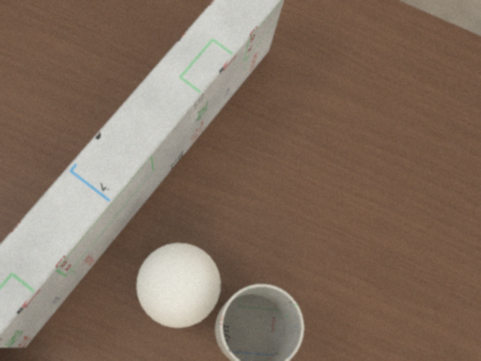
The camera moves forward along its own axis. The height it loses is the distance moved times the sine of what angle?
75 deg
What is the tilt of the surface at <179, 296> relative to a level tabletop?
21 deg
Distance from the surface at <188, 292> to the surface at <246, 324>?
0.05 m
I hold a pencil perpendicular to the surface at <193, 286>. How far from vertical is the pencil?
22 deg
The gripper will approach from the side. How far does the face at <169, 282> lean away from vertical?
78 deg
